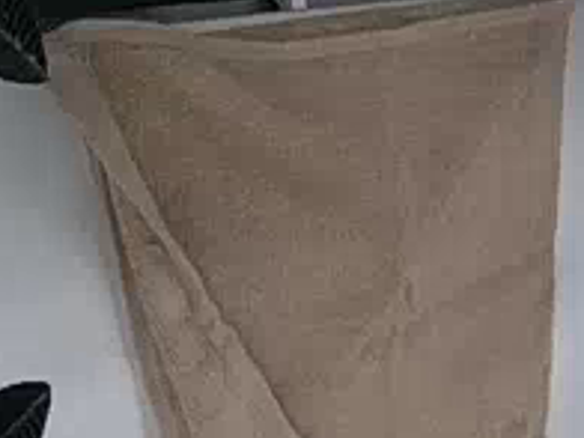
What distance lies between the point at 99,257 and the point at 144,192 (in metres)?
0.055

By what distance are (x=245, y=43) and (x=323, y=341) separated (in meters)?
0.188

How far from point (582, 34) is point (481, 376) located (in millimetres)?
275

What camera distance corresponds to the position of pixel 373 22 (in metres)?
0.369

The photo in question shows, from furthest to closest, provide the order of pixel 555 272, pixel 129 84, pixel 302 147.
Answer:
pixel 555 272 → pixel 302 147 → pixel 129 84

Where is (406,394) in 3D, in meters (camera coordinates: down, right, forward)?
(0.127, 0.083, 0.463)

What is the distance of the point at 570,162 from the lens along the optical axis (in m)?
0.521

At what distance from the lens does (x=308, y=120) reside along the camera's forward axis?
357 mm

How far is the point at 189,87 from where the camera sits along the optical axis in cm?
31.2

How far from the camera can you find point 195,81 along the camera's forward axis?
1.024ft

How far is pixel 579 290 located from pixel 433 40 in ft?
1.001

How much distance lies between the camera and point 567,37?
462 millimetres

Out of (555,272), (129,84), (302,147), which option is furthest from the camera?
(555,272)

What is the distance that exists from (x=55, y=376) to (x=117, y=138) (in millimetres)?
133

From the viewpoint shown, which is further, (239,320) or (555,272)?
(555,272)

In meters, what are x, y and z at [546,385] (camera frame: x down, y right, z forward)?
(0.148, 0.226, 0.567)

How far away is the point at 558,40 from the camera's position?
45.4 cm

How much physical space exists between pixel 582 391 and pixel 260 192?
445mm

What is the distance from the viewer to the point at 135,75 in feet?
0.973

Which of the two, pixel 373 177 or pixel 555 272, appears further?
pixel 555 272

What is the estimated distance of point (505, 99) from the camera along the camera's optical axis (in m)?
0.443

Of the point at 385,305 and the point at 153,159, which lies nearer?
the point at 153,159

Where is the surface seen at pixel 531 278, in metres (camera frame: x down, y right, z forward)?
(0.047, 0.191, 0.511)
